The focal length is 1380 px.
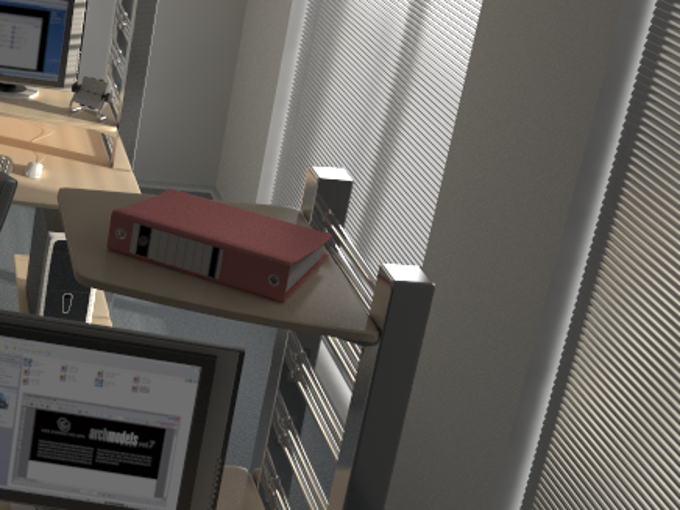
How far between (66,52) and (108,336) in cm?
276

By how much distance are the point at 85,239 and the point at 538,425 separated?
1.75 m

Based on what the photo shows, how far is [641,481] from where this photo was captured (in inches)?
127

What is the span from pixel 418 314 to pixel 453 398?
1.89 metres

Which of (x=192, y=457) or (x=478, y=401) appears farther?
(x=478, y=401)

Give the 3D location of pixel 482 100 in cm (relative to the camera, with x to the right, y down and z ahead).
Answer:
(41, -45, 402)

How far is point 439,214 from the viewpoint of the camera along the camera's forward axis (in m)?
4.27

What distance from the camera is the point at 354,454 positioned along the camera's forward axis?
2309 millimetres

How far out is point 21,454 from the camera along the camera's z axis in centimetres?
248

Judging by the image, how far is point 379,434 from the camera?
230cm

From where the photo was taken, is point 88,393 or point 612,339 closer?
point 88,393

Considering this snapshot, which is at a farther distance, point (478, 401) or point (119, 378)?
point (478, 401)

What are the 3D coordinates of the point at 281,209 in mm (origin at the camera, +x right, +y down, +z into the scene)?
(-114, -88, 2674)

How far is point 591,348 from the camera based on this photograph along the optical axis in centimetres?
348

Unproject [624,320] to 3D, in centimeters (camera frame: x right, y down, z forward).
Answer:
(67, 15, 335)

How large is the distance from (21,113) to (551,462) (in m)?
2.30

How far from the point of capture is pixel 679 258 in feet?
10.3

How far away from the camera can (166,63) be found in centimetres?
678

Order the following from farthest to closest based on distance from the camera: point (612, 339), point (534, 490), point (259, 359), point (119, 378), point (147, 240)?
point (259, 359), point (534, 490), point (612, 339), point (119, 378), point (147, 240)

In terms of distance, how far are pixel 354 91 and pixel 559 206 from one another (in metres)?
1.89

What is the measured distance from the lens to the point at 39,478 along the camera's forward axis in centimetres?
250

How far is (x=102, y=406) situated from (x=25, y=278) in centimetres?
302

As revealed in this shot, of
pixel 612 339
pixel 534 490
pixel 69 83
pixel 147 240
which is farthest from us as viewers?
pixel 69 83
